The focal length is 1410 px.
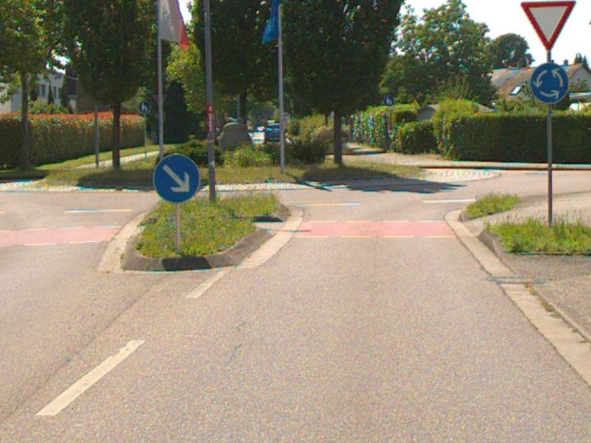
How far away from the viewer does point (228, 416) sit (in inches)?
317

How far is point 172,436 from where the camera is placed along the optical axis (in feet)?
24.2

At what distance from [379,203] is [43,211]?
7731mm

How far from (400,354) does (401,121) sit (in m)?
65.3

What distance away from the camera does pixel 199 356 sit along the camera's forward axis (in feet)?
33.5

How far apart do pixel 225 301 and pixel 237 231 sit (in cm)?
667

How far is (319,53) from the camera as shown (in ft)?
138

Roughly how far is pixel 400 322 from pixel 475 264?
19.2ft

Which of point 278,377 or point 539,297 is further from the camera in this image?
point 539,297

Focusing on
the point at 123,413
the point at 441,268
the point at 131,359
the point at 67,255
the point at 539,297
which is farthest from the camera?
the point at 67,255

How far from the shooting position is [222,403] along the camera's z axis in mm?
8287

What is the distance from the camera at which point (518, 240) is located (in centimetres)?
1933

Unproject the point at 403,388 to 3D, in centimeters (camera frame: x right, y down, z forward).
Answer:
(68, 100, 884)

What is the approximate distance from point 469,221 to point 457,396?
17.5 m

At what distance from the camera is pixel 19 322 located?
12362 mm

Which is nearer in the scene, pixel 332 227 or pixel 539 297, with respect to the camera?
pixel 539 297

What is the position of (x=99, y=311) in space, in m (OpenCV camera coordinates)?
(-1.76, 0.77, 12.80)

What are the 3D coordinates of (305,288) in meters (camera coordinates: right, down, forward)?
(0.11, 0.65, 14.60)

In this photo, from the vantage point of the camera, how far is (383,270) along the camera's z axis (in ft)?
54.5

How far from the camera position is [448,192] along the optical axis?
34735 millimetres

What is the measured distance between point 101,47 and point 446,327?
107 ft

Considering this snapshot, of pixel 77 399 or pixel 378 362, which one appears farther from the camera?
pixel 378 362

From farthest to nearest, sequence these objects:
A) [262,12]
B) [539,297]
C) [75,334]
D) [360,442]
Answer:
[262,12] > [539,297] > [75,334] > [360,442]
